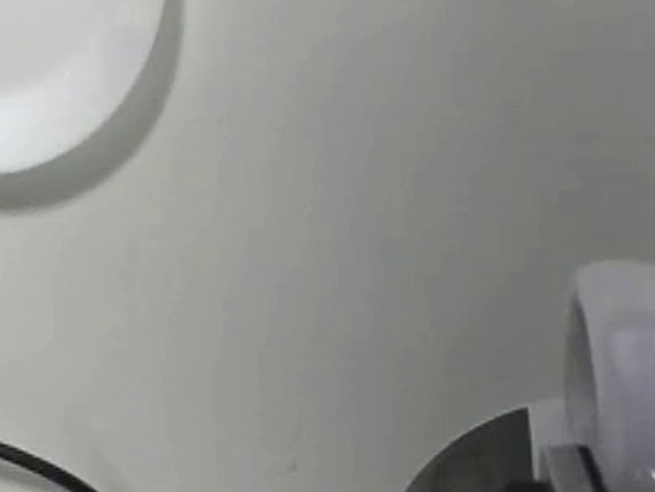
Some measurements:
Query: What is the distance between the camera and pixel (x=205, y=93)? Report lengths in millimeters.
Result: 448 mm
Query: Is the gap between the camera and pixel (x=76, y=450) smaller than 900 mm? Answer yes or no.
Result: yes
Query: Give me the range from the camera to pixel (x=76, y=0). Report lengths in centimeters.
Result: 44.8 cm
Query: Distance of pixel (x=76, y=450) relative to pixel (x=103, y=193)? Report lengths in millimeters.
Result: 124 mm
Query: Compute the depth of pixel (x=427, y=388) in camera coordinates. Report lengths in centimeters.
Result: 46.3 cm
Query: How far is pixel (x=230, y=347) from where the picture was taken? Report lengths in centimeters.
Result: 48.2 cm
